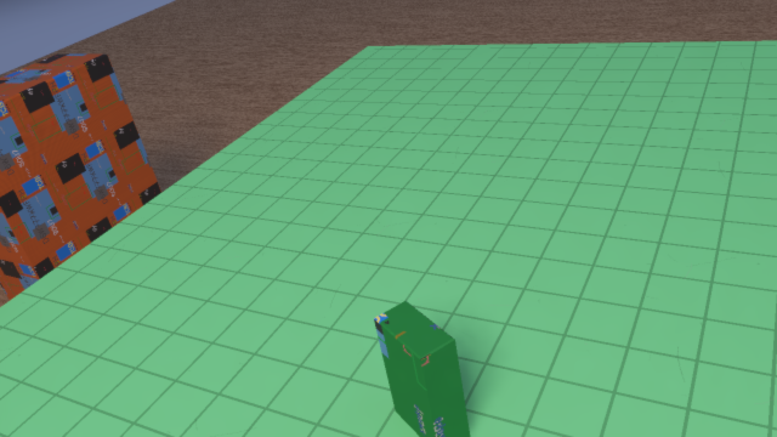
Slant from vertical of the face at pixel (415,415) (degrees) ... 0
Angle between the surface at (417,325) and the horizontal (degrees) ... 0
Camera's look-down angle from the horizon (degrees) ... 31
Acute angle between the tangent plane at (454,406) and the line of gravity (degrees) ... 0
